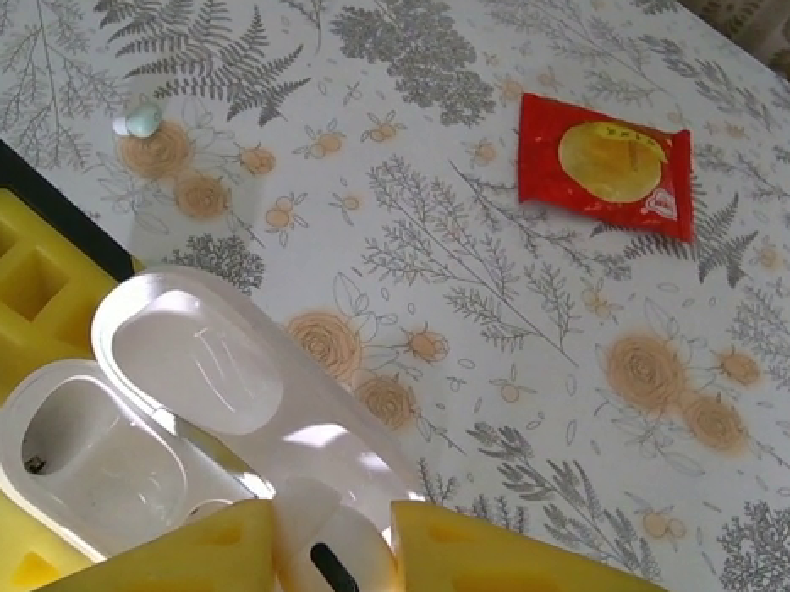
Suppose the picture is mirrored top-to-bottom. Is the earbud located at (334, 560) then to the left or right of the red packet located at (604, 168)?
left
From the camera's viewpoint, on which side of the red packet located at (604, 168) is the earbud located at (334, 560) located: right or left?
left
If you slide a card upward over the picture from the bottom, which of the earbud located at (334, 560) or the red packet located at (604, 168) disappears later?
the red packet
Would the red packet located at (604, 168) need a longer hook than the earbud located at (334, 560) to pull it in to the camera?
yes
